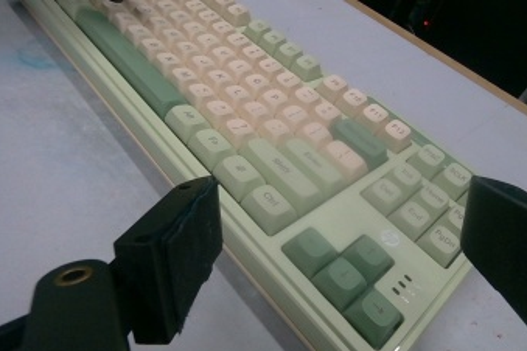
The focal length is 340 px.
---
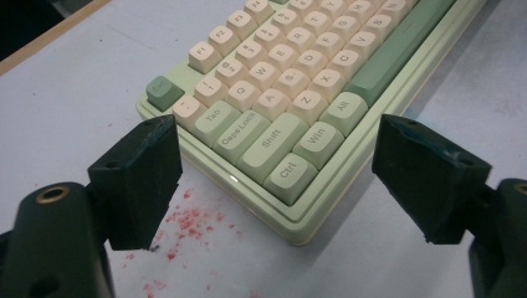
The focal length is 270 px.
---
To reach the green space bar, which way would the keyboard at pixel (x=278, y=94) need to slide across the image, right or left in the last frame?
right
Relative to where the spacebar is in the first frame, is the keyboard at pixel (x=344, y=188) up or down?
down
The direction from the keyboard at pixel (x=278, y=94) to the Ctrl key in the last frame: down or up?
down
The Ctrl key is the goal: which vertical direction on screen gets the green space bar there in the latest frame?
down
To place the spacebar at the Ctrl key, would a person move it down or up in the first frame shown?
down
